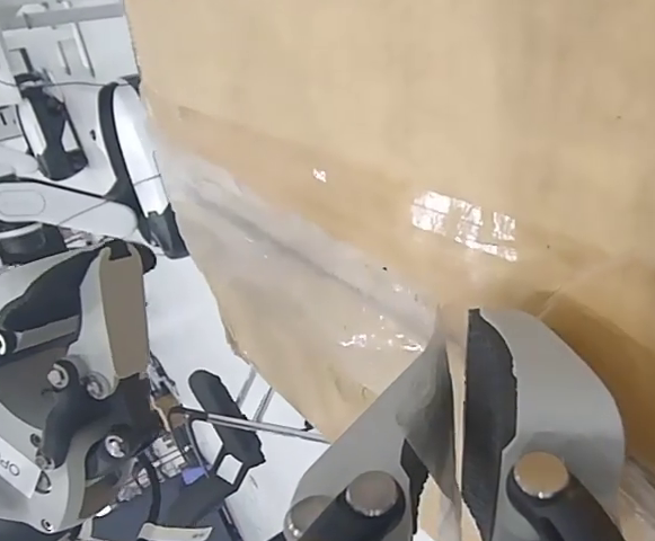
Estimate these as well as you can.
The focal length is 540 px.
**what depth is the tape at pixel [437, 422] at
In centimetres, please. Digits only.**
10.7

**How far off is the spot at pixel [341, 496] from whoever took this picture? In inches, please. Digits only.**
3.3

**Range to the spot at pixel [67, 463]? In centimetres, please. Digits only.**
21.4

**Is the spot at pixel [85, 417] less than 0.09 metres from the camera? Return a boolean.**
False

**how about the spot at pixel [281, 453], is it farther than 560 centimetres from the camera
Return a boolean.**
False

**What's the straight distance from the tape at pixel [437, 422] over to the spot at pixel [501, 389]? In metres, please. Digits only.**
0.017

